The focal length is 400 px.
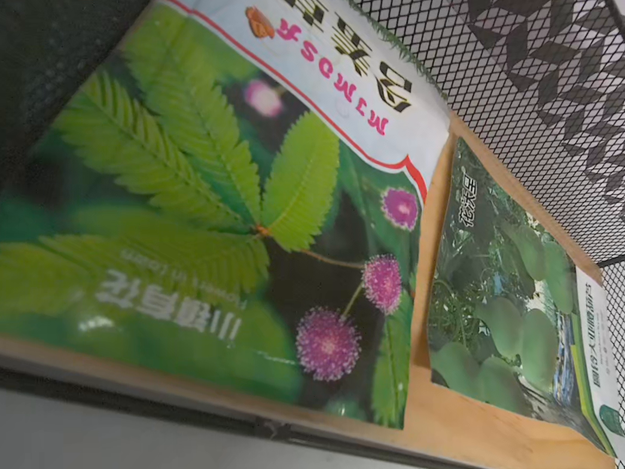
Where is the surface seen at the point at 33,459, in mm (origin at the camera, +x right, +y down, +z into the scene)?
(-54, 44, 101)

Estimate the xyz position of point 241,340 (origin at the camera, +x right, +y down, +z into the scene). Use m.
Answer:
(-0.018, 0.029, 0.124)

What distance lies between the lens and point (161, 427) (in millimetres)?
114

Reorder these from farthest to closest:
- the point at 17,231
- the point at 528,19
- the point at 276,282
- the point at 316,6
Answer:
1. the point at 528,19
2. the point at 316,6
3. the point at 276,282
4. the point at 17,231

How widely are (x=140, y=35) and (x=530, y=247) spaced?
202 millimetres

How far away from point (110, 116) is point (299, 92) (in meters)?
0.062

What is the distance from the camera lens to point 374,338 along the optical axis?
14.3 centimetres

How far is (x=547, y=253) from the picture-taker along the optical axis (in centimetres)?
22.7

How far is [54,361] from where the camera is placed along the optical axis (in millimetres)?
105

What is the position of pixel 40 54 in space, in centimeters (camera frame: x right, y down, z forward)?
(-6.1, -4.0, 12.2)

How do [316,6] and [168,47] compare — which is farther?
[316,6]

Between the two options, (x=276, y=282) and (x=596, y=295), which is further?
(x=596, y=295)

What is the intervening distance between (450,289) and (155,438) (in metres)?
0.117

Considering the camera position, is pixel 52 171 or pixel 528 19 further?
pixel 528 19

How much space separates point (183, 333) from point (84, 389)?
2.2 centimetres

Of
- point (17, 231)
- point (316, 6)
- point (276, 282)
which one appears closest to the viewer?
point (17, 231)

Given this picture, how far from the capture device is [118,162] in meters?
0.122

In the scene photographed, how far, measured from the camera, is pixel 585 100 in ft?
0.930

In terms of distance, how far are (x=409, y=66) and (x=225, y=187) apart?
128 millimetres

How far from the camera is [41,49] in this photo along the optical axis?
122mm

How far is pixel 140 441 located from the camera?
4.36 inches

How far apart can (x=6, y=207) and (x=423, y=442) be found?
0.139 metres

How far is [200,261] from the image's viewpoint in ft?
0.410
